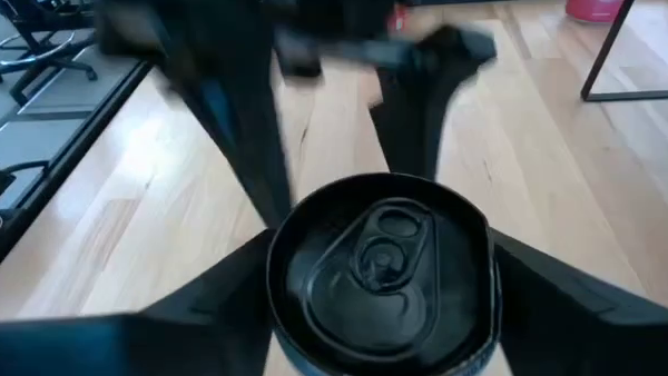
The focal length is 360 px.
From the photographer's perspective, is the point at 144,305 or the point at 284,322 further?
the point at 144,305

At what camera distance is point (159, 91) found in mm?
432

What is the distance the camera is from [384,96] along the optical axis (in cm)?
19.7

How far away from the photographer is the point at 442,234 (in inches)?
3.70

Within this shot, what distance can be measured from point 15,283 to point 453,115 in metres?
0.401

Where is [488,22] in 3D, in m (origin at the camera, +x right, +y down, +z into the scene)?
(0.211, -0.226, 0.487)

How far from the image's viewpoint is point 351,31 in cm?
15.5

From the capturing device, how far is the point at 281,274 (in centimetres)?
9.1

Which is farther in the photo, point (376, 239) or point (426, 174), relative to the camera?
point (426, 174)

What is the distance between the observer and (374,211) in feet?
0.322

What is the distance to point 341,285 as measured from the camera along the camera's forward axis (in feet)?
0.288

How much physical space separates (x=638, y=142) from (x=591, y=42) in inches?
7.33

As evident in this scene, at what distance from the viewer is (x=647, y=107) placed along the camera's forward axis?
1.112 ft

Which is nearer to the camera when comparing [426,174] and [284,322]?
[284,322]

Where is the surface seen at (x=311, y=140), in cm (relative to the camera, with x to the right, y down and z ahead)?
(-2.2, -4.7, 35.7)

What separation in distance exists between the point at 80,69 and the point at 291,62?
8.839ft

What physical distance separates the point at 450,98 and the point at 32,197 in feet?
1.214
